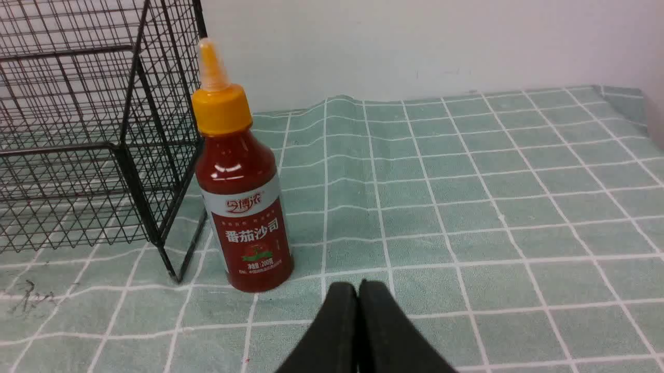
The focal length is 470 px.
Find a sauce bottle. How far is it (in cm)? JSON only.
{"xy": [236, 167], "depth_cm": 28.4}
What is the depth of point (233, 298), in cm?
33.3
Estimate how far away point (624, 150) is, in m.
0.464
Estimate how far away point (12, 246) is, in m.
0.395
